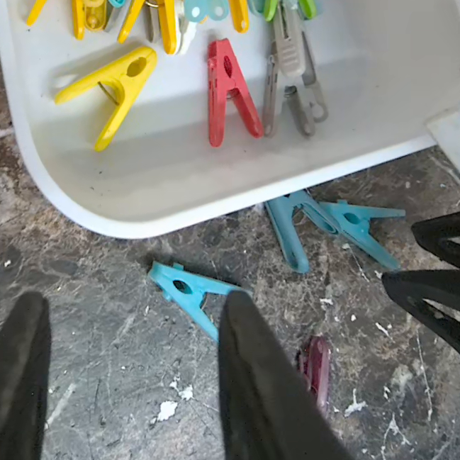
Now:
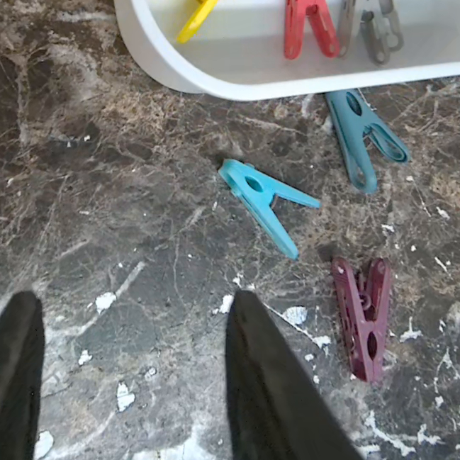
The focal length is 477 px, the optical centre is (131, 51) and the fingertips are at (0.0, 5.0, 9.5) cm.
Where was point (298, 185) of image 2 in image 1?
[230, 274]
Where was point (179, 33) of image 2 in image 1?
[97, 139]
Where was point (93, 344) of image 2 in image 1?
out of view
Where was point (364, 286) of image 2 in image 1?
[305, 367]
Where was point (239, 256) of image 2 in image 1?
[174, 359]
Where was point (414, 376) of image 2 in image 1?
[361, 449]
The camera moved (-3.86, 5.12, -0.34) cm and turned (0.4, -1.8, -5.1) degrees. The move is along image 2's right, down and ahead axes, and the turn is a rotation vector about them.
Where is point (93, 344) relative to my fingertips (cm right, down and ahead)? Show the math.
In image 1: out of view, so can't triangulate
Estimated depth ≈ 21.5 cm
Right of the camera ≈ -1.7 cm
Down from the camera ≈ 12.4 cm
From the fingertips = (right, down, depth) - fingertips = (-1.7, 12.4, 21.5) - (0.0, 5.0, 9.5) = (-1.7, 7.4, 12.0) cm
Would the fingertips close on that exact spot? no
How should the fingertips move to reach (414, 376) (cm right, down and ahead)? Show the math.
In image 1: (361, 449)
Lens distortion: small
With the camera's turn undone = (361, 449) rotated by (-0.4, 1.8, 5.1) degrees = (344, 481)
Parallax in y = 481 - 376 = 105 px
Pixels from centre = 481 - 51 = 430 px
Depth = (focal length × move down - pixels from centre × move ahead) / parallax = (477 × 5.12 - 430 × (-0.34)) / 105 = (2442.24 - (-146.2)) / 105 = 2588.44 / 105 = 24.7 cm
Right of the camera ≈ 14.7 cm
Down from the camera ≈ 15.8 cm
From the fingertips = (right, down, depth) - fingertips = (14.7, 15.8, 24.7) - (0.0, 5.0, 9.5) = (14.7, 10.8, 15.2) cm
Would the fingertips close on that exact spot? no
